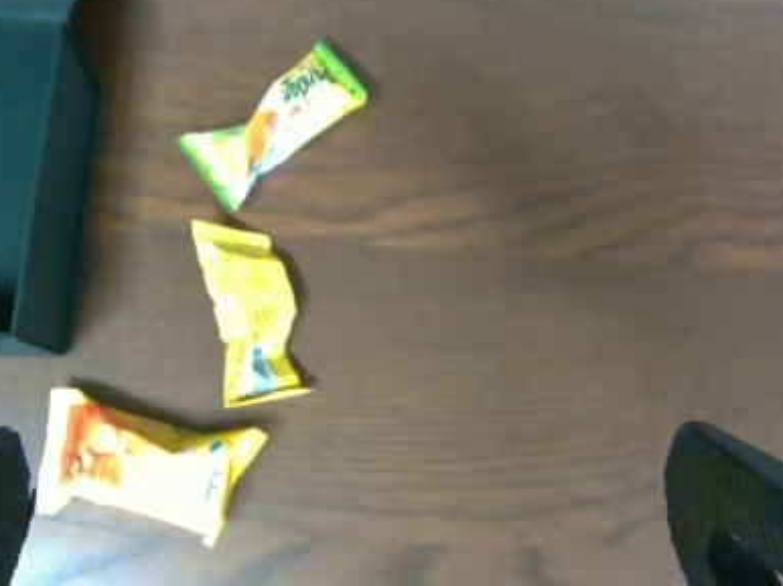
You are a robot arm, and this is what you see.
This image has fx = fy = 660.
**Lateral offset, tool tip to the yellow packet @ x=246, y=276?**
5.5 centimeters left.

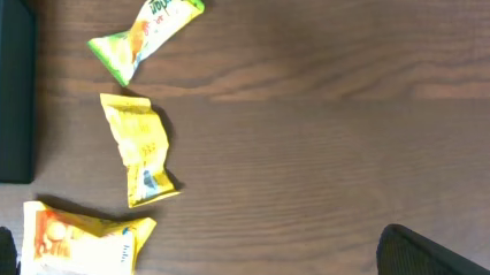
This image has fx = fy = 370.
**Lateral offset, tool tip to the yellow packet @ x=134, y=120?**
5.6 centimeters left.

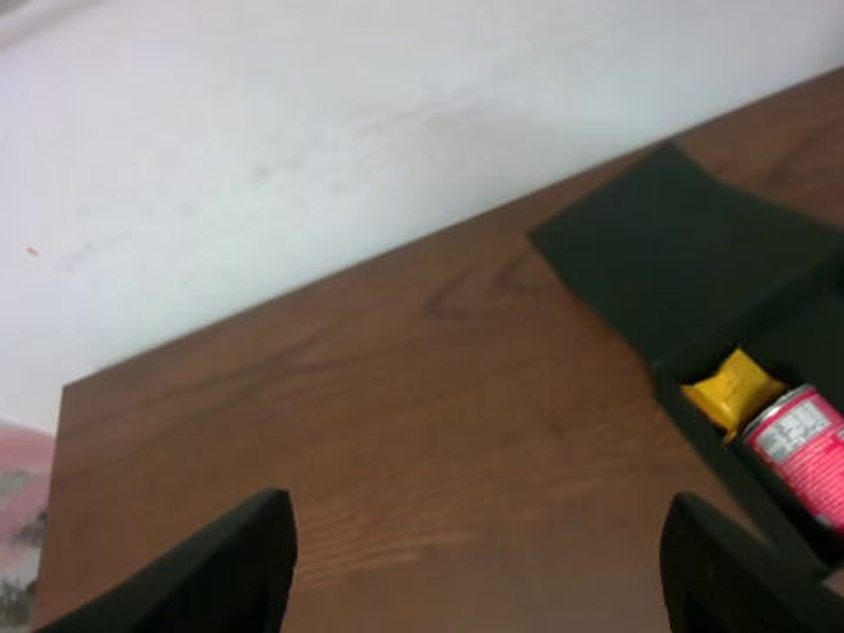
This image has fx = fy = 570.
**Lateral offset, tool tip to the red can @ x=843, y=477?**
26.3 centimeters right.

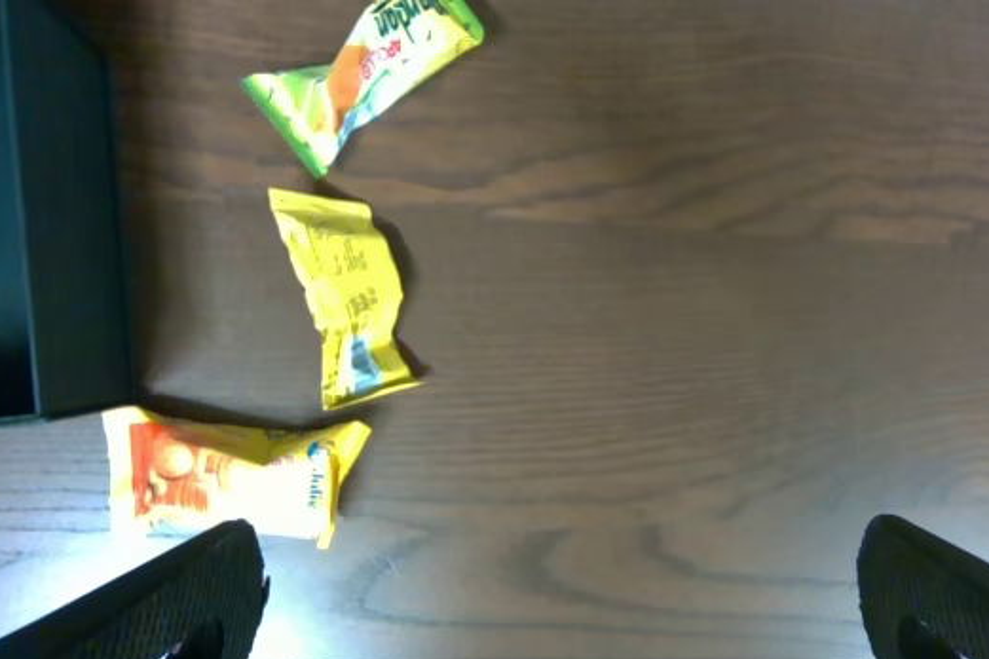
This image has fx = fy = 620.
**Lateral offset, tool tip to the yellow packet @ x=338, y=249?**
10.6 centimeters left.

